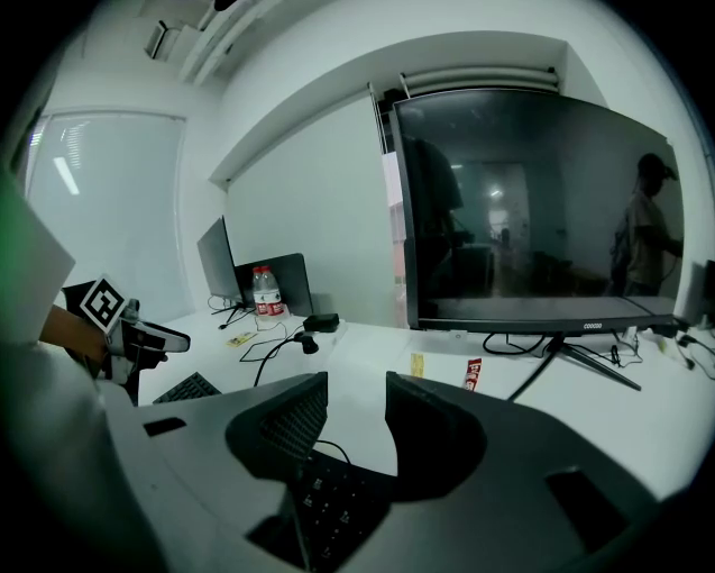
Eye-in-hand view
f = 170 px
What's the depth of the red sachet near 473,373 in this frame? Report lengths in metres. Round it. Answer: Around 0.24 m
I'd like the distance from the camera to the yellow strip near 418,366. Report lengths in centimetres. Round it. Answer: Around 30 cm
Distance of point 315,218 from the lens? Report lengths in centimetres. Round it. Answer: Around 74 cm
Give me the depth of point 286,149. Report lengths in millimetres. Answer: Around 729 mm
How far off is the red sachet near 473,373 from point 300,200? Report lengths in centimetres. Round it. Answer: Around 91 cm
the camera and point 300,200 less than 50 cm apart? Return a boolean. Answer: False
